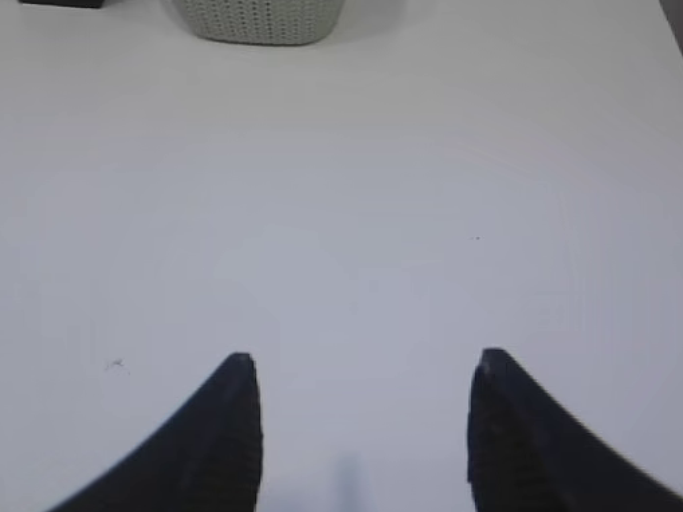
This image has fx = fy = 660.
Input: Need the camera-distance difference: the point at (63,132) minus the point at (175,480). Round it. Tell me briefly.
Output: Looks like 39 cm.
Input: Camera-to-point at (436,377) range? Round it. Tell me briefly.
Output: Depth: 36 cm.
Input: Of the point at (375,111) and the point at (409,410), which lies nearer to the camera? Tell me briefly.
Output: Looks like the point at (409,410).
